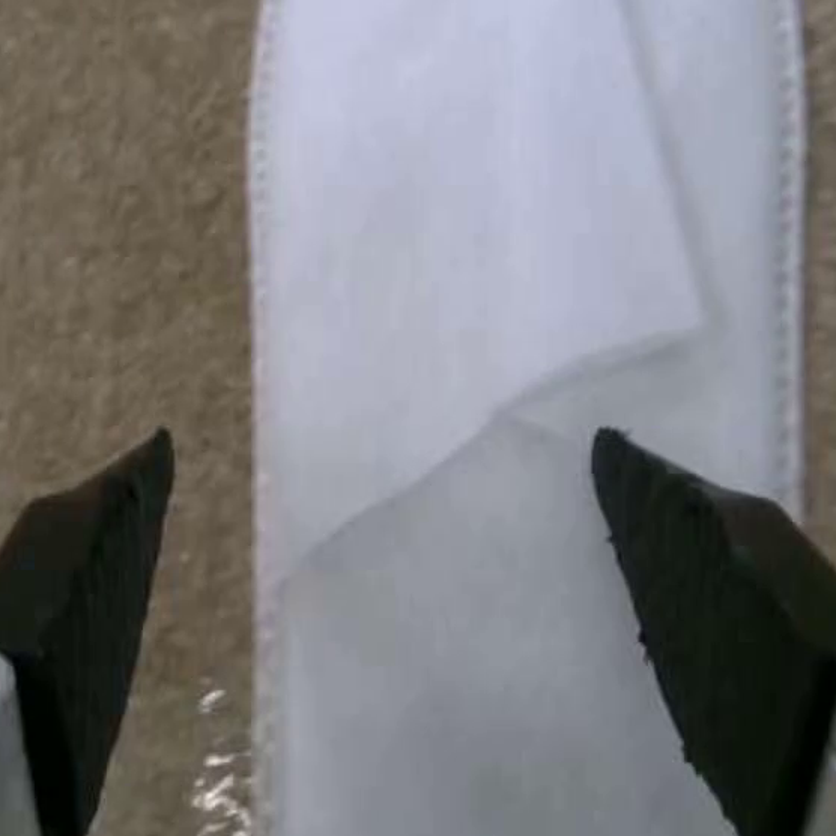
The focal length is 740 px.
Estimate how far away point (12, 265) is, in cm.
18.2
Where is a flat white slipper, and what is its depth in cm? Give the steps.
Location: (517, 322)
Edge pixels: (254, 451), (802, 451)
Size in pixels = 802 - 254 = 548 px
True size ~ 10.5 cm
Distance = focal length * true size / size in pixels = 740 * 10.5 / 548 = 14.2 cm
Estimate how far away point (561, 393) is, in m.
0.143
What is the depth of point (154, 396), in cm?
16.5
